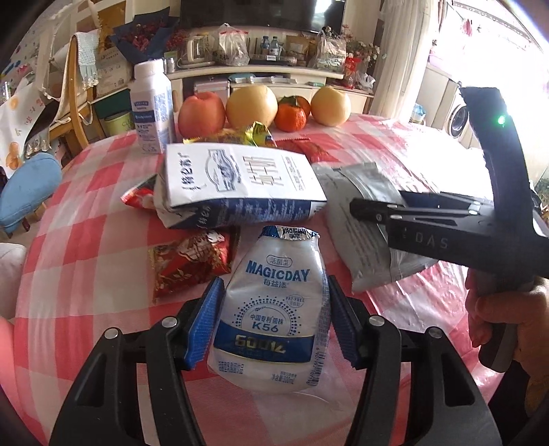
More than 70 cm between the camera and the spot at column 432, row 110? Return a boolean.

true

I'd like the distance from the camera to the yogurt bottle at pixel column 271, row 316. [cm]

approx. 9.3 cm

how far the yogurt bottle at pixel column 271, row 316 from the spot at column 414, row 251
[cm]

approx. 8.6 cm

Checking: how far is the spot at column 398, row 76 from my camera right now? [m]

approx. 1.160 m

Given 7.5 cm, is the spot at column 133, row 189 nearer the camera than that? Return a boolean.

false

